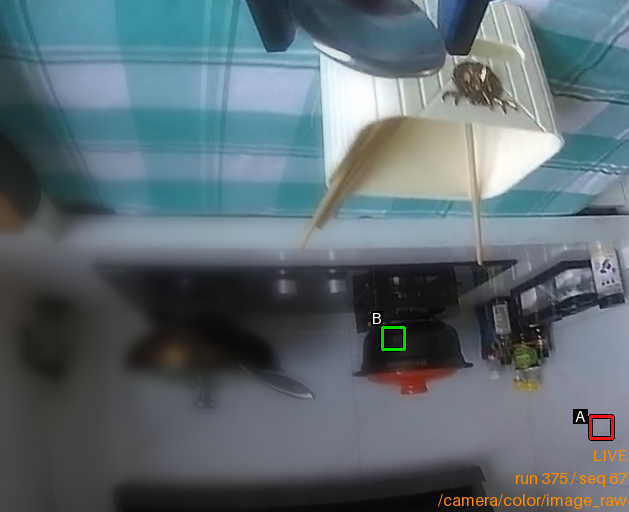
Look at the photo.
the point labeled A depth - 102.1cm
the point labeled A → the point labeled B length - 52.3cm
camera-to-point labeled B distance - 105.1cm
